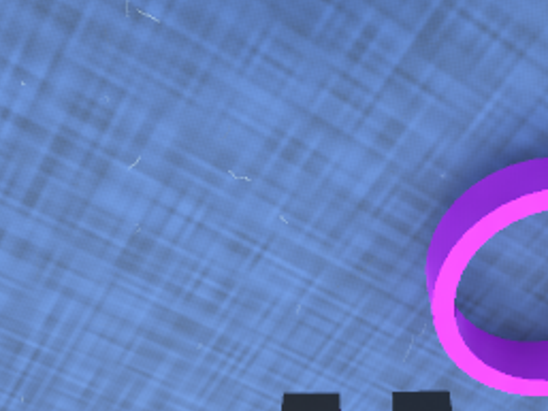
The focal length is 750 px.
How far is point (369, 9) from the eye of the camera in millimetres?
242

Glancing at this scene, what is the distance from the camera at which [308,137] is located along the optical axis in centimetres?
26.4

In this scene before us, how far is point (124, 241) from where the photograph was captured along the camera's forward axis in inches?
11.39

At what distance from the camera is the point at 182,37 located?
0.825ft

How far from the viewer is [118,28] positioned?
252 mm

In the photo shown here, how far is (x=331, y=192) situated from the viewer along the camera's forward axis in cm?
27.4

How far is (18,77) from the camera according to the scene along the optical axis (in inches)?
10.33

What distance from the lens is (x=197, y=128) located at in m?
0.27

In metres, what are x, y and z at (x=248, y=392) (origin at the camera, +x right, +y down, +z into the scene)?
(-0.010, 0.079, 0.320)

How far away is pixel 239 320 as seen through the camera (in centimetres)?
30.3
